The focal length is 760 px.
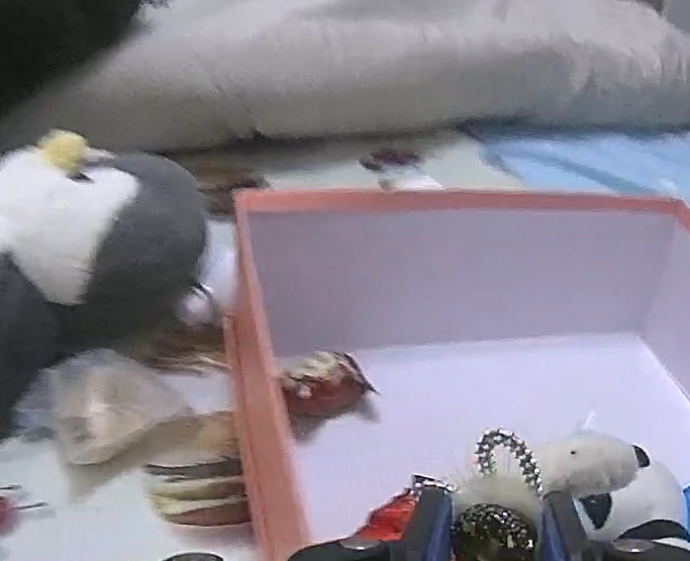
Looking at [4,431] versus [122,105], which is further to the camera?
[122,105]

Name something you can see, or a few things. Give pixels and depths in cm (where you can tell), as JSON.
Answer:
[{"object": "dark glittery ball", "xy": [495, 544], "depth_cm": 14.0}, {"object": "pink box", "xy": [266, 407]}]

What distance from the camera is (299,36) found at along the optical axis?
25.88 inches

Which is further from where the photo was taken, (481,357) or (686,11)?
(686,11)

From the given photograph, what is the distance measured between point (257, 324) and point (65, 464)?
161mm

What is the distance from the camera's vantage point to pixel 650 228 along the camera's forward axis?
49.2cm

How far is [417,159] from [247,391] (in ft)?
1.397

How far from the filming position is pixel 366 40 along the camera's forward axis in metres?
0.684

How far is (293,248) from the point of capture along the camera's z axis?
443 mm

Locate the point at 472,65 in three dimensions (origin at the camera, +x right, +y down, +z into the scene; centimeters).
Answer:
(12.2, -21.7, 73.4)

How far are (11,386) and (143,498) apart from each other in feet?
0.328

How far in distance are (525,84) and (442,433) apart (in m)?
0.470

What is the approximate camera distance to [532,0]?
109.5 centimetres

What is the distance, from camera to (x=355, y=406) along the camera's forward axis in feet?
1.496

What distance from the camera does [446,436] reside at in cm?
44.3

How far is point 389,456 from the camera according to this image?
0.425 m

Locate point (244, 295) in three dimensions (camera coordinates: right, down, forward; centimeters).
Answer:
(-5.0, 0.7, 37.6)

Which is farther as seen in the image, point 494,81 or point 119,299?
point 494,81
